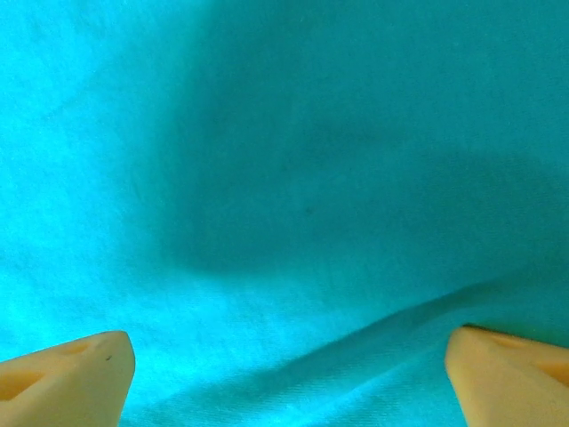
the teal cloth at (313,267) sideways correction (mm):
6 right
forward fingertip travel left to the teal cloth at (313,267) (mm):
13
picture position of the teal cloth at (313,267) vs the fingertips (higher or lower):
higher
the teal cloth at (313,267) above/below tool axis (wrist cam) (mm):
16 up
